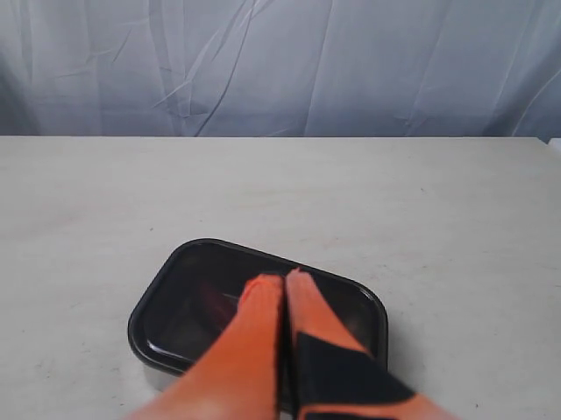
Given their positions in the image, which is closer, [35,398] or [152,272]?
[35,398]

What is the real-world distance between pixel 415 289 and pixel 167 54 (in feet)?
1.805

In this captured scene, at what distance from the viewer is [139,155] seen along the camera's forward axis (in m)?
0.688

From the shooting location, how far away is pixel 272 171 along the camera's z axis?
0.725m

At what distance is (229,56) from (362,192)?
0.341 metres

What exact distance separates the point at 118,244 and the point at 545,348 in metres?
0.527

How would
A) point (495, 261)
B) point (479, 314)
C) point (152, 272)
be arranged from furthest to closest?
point (495, 261) > point (479, 314) > point (152, 272)

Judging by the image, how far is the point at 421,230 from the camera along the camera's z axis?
2.177 feet

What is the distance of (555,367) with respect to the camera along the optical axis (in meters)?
0.497

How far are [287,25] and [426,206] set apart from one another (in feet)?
1.318

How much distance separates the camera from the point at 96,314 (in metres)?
0.448

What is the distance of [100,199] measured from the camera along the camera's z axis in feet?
1.929

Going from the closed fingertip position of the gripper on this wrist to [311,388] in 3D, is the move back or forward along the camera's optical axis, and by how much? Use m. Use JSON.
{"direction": "back", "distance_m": 0.054}

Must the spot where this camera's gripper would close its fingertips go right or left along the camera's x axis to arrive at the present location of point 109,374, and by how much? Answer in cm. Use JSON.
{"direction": "left", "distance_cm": 15.8}

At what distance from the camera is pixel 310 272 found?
1.505 feet

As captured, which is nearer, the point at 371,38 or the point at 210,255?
the point at 210,255

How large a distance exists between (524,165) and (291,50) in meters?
0.546

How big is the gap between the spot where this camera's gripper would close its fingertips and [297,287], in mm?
17

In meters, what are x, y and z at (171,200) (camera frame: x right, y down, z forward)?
(-0.153, 0.015, 0.612)

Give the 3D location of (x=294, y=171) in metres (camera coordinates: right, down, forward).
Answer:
(0.026, -0.032, 0.736)

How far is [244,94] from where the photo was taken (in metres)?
0.835

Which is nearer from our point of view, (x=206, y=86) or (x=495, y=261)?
(x=495, y=261)

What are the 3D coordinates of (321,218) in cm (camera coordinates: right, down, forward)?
(6.3, 4.2, 64.5)

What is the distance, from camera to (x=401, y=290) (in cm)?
55.4

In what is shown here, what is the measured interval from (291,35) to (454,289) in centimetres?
51.2

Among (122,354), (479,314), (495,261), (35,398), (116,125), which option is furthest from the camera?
(116,125)

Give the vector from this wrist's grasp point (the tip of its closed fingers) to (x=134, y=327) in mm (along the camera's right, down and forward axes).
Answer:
(-123, 84, 245)
